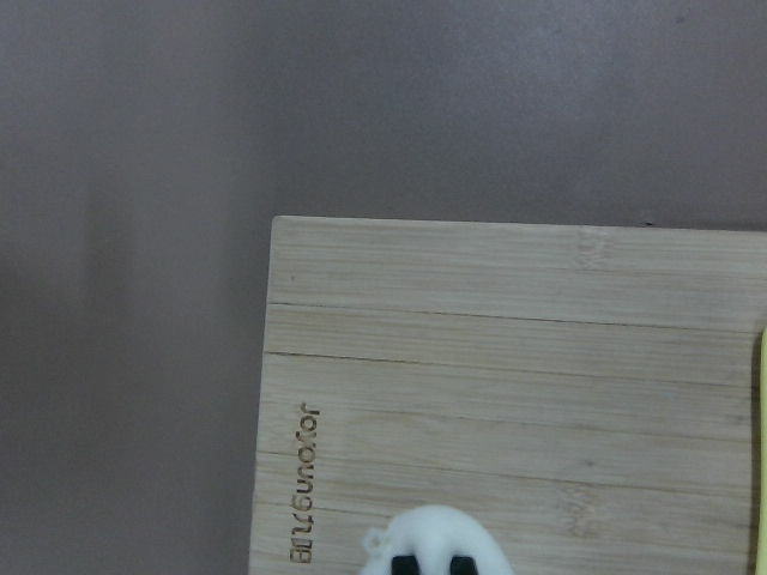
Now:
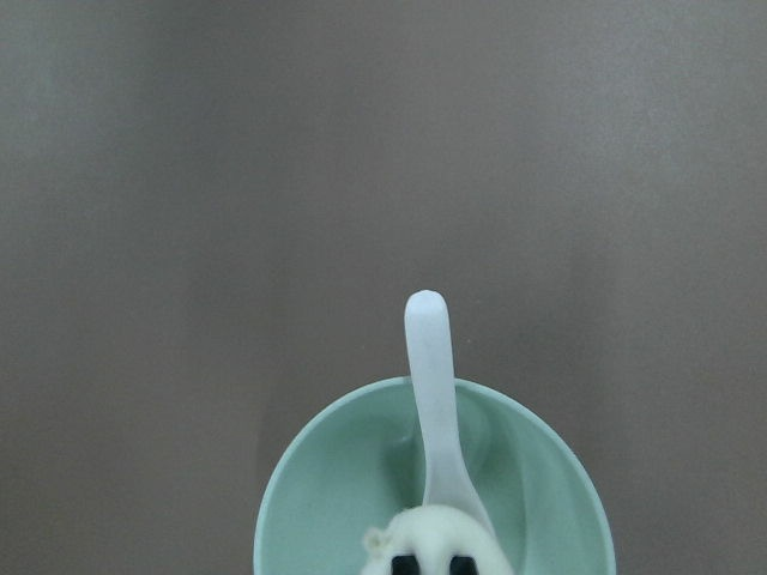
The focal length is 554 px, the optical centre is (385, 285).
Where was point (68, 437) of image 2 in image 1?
out of view
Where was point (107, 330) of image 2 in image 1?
out of view
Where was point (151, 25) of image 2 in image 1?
out of view
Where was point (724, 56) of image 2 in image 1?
out of view
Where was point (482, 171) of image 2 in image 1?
out of view
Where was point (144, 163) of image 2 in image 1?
out of view
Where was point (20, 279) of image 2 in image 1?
out of view
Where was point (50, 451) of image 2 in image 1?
out of view
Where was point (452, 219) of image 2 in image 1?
out of view
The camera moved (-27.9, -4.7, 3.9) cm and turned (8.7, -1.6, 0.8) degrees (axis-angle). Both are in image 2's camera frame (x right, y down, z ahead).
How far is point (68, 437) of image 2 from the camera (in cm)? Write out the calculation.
Same point in image 1: out of view, so can't triangulate
Estimated depth ≈ 29.6 cm
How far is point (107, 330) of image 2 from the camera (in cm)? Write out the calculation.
Same point in image 1: out of view, so can't triangulate
Estimated depth ≈ 30.5 cm
